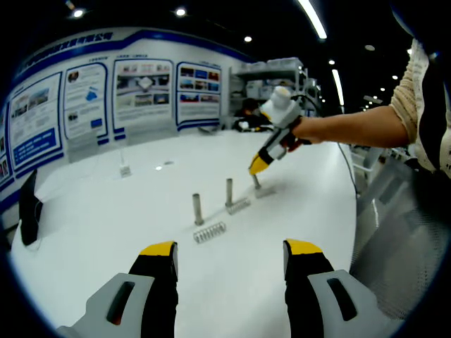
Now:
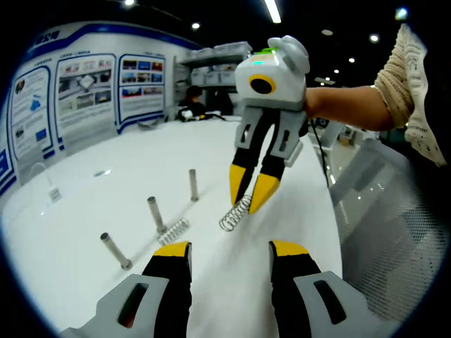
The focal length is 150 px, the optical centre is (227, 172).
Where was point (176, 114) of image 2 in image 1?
[233, 124]
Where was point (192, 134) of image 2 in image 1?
[247, 144]
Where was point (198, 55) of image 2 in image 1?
[252, 69]
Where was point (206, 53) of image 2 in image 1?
[260, 66]
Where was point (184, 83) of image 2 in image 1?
[240, 94]
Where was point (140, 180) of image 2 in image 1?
[208, 172]
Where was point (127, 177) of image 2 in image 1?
[196, 169]
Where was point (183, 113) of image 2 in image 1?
[240, 123]
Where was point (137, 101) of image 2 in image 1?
[195, 106]
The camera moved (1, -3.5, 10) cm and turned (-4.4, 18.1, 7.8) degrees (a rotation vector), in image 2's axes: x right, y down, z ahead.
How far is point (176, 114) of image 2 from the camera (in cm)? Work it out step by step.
In image 1: (233, 124)
Lens distortion: too large to triangulate
Estimated depth ≈ 138.5 cm
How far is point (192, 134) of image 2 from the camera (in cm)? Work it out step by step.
In image 1: (247, 144)
Lens distortion: small
With the camera's turn undone = (247, 144) rotated by (4.4, -18.1, -7.8) degrees = (194, 132)
Disparity in x = 194 - 192 = 2 px, too small to triangulate
Estimated depth ≈ 75.4 cm
